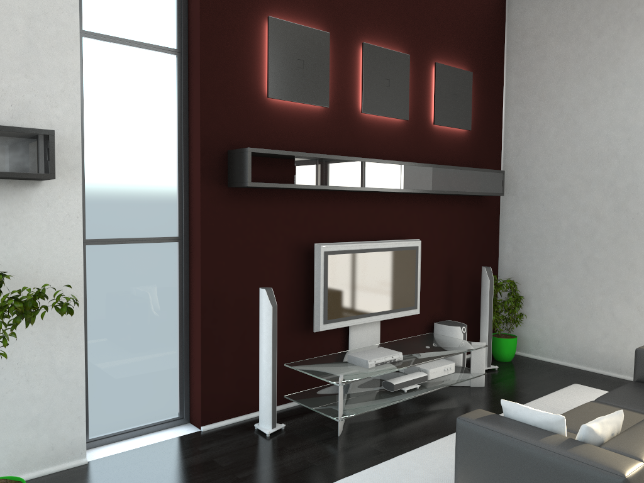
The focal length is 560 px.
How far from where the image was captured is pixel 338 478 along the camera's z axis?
375cm

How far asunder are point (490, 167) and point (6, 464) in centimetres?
583

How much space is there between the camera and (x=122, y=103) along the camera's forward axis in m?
4.20

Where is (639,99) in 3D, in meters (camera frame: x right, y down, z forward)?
(3.34, -1.50, 5.85)

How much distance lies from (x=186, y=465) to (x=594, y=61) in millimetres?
5813

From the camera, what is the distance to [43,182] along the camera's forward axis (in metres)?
3.68

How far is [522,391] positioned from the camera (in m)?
5.59

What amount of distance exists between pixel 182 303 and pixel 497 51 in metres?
4.97

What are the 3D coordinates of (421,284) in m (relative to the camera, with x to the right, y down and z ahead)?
(1.11, 0.48, 6.23)

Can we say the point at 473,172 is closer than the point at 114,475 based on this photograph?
No

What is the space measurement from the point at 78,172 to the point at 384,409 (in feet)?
10.7

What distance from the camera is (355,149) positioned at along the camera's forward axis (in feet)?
18.0

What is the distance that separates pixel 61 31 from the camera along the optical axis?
3.71m

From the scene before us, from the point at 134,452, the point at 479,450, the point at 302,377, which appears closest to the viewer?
the point at 479,450

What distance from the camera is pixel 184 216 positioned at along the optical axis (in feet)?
15.0

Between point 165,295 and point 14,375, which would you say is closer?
point 14,375

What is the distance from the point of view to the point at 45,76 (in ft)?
12.0

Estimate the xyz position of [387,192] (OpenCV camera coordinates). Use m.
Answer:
(0.68, -0.50, 5.74)

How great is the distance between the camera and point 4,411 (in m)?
3.61

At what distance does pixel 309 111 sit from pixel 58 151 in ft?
7.26

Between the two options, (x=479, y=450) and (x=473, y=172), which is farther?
(x=473, y=172)

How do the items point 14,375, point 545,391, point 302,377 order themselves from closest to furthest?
1. point 14,375
2. point 302,377
3. point 545,391

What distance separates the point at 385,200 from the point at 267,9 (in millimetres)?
2183
